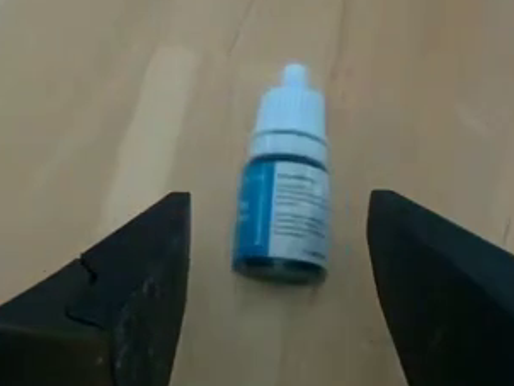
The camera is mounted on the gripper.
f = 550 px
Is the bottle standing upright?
Yes, it is.
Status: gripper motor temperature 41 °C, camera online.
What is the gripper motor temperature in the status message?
41 °C
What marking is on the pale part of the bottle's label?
Lines of small print
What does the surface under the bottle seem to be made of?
It seems to be made of light-coloured wood.
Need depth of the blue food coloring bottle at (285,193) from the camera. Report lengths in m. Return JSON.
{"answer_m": 0.117}
